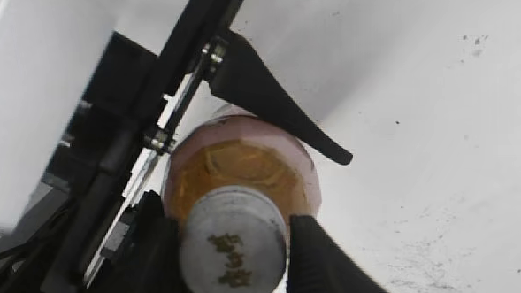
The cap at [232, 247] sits 1.1 centimetres from the gripper's fingertips.
